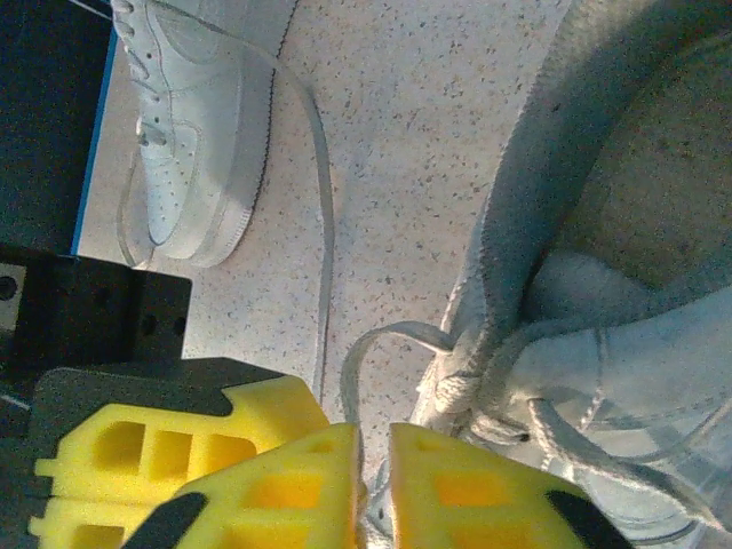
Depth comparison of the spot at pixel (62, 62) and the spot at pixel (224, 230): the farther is the spot at pixel (62, 62).
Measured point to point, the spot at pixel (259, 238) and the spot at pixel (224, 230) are 2.5 cm apart.
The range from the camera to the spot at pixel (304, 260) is 29.4 cm.
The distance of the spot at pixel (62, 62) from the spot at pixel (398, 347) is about 63.5 cm.
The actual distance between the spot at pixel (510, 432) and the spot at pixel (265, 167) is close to 28.1 cm.
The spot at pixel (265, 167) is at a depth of 33.1 cm.
